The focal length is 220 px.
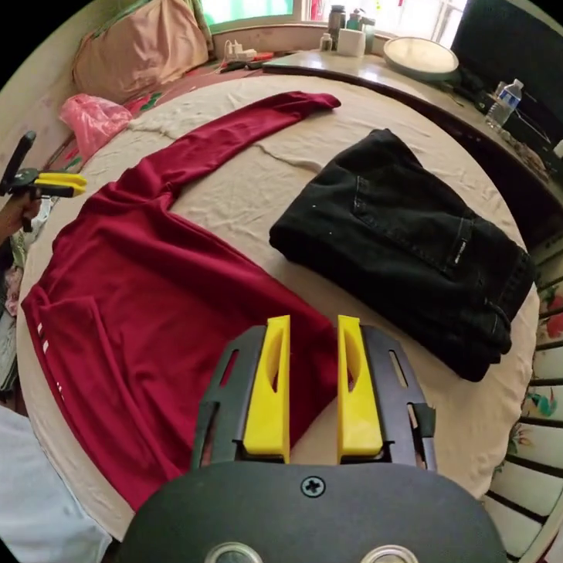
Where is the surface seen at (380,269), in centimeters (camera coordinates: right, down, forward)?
(9.7, -1.5, 20.0)

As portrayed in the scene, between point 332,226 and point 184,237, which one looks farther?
point 184,237

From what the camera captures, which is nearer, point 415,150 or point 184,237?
point 184,237

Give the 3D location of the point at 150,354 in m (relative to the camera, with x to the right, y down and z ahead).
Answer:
(-0.166, 0.082, 0.235)

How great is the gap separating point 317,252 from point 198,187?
249 mm

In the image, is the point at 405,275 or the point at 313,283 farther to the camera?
the point at 313,283

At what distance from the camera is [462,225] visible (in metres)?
0.205

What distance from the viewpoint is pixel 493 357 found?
5.99 inches

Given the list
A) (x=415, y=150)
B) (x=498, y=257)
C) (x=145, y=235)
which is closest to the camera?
(x=498, y=257)

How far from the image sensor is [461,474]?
0.137 metres

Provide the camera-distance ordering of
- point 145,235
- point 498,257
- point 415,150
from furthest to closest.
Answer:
point 415,150, point 145,235, point 498,257

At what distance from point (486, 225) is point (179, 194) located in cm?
47.1

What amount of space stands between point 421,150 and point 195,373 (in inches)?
22.26

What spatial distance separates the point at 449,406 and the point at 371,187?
29.6cm

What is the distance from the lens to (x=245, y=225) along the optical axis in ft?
0.977

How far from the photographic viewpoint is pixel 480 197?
1.020 ft

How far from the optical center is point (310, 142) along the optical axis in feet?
1.199

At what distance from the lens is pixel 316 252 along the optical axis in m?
0.223

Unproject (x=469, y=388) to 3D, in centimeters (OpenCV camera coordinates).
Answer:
(24.2, 12.8, 18.5)

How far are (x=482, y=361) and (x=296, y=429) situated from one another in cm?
22.3

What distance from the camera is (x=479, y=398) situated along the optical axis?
0.176 metres

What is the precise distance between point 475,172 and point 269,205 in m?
0.477

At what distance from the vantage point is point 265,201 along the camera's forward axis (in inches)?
12.28
